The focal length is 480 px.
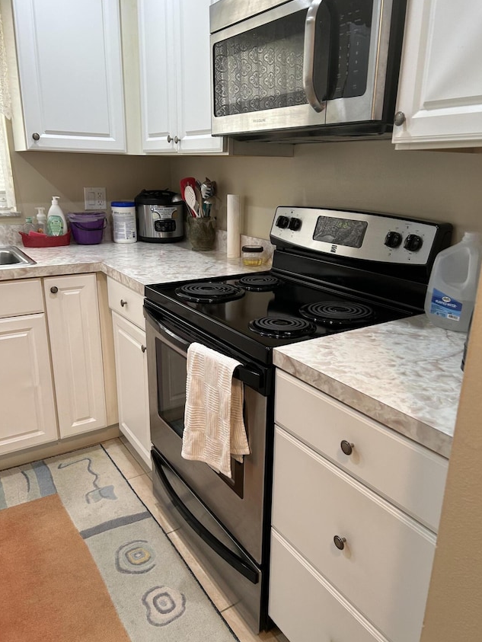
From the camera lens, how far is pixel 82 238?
2.53m

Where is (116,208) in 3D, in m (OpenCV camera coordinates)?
(-0.66, -0.60, 2.55)

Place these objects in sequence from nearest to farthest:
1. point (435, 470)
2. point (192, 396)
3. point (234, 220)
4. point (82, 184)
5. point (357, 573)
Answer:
1. point (435, 470)
2. point (357, 573)
3. point (192, 396)
4. point (234, 220)
5. point (82, 184)

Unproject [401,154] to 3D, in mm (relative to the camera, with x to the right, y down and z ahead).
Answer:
(492, -508, 1469)

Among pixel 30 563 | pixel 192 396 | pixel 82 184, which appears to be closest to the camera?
pixel 192 396

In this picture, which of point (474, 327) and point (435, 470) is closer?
point (474, 327)

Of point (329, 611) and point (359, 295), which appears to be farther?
point (359, 295)

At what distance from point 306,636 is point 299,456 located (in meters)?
0.47

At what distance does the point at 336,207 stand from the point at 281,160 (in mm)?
392

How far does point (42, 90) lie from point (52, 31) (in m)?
0.25

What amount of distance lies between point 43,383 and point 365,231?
150 cm

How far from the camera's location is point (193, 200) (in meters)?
2.31

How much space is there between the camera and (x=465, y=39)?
935mm

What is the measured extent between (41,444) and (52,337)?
20.2 inches

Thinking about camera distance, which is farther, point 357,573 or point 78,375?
point 78,375

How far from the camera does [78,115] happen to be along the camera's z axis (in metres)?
2.23

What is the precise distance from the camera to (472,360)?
23.8 inches

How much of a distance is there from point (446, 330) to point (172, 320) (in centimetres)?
80

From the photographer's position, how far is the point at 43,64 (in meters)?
2.10

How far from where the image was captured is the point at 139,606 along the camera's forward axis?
4.87 ft

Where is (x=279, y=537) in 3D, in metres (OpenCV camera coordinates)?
(0.10, 0.55, 1.21)

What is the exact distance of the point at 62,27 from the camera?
2.11 meters

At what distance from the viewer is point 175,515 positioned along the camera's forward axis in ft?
5.80
